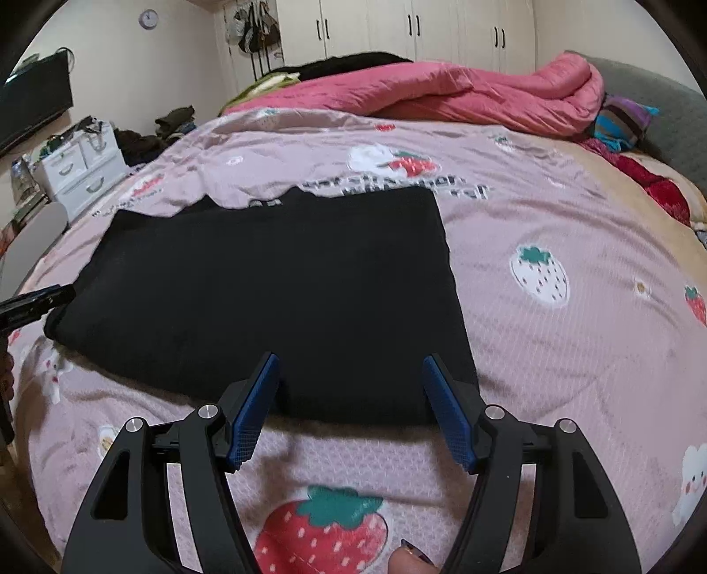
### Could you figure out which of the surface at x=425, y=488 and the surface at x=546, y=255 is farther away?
The surface at x=546, y=255

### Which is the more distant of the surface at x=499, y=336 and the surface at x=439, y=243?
The surface at x=439, y=243

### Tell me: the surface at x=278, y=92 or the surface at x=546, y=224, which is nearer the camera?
The surface at x=546, y=224

